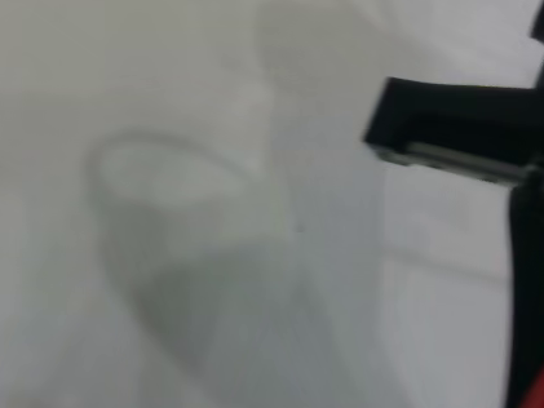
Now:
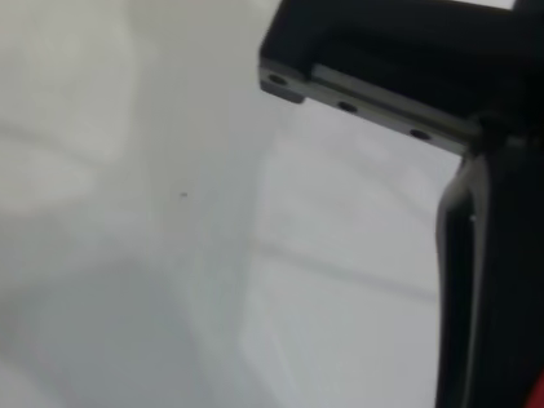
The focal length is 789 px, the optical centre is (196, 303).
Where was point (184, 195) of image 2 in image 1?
[296, 232]
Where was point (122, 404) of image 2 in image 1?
out of view
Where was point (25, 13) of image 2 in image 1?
[149, 76]
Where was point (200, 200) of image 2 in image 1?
[312, 236]
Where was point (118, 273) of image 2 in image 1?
[237, 306]
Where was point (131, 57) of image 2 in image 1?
[244, 107]
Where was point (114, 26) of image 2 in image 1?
[228, 80]
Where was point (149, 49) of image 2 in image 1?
[261, 99]
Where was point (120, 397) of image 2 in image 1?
out of view
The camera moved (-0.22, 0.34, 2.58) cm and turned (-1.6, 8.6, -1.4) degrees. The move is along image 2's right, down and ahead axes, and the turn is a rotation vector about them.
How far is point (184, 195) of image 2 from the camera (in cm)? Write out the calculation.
Match in image 1: (296, 232)
Lens distortion: small
With the camera's turn undone = (296, 232) rotated by (1.6, -8.6, 1.4) degrees = (179, 211)
Parallax in y = 211 − 195 = 16 px
Pixels from centre = 211 − 303 = -92 px
Depth = (focal length × move down − pixels from centre × move ahead) / parallax = (789 × 0.34 − (-92) × 2.58) / 16 = (268.26 − (-237.36)) / 16 = 505.62 / 16 = 31.6 cm
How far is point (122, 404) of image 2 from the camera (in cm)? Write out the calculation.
Match in image 1: out of view, so can't triangulate
Depth by eye ≈ 25.9 cm
